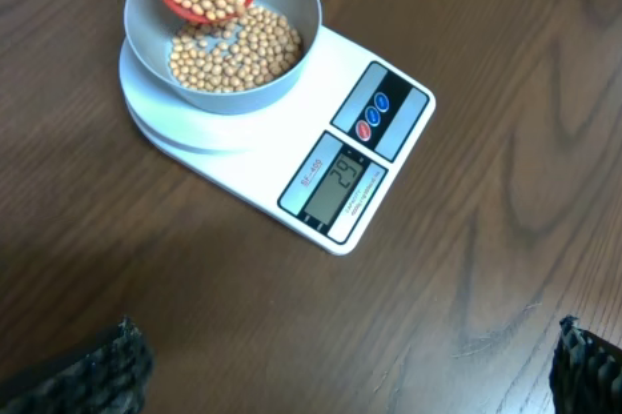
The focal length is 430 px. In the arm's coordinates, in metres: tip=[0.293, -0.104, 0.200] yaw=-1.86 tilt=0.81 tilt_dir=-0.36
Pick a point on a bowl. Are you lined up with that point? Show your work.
Bowl: pixel (225, 100)
Going straight down, the gripper lands at: (326, 357)
Error right in the picture: about -0.069 m
Error up in the picture: about 0.148 m
Picture right, in the arm's axes = (cos(yaw), sin(yaw)) = (cos(-1.86), sin(-1.86)) = (-0.285, -0.958)
Picture up, in the arm's axes = (-sin(yaw), cos(yaw)) = (0.958, -0.285)
Move = error right * picture right + error up * picture up = -0.069 * (-0.285, -0.958) + 0.148 * (0.958, -0.285) = (0.161, 0.024) m
New position = tip + move = (0.293, -0.104) + (0.161, 0.024) = (0.454, -0.080) m
Distance to move = sqrt(0.161^2 + 0.024^2) = 0.163 m
Lined up (within 0.02 m)? 0.163 >= 0.02, so no
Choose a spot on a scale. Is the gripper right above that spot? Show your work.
Scale: pixel (365, 133)
Going straight down, the gripper lands at: (326, 357)
Error right in the picture: about 0.023 m
Error up in the picture: about 0.158 m
Picture right, in the arm's axes = (cos(yaw), sin(yaw)) = (cos(-1.86), sin(-1.86)) = (-0.285, -0.958)
Picture up, in the arm's axes = (-sin(yaw), cos(yaw)) = (0.958, -0.285)
Move = error right * picture right + error up * picture up = 0.023 * (-0.285, -0.958) + 0.158 * (0.958, -0.285) = (0.145, -0.067) m
New position = tip + move = (0.293, -0.104) + (0.145, -0.067) = (0.438, -0.171) m
Distance to move = sqrt(0.145^2 + (-0.067)^2) = 0.160 m
Lined up (within 0.02 m)? 0.160 >= 0.02, so no
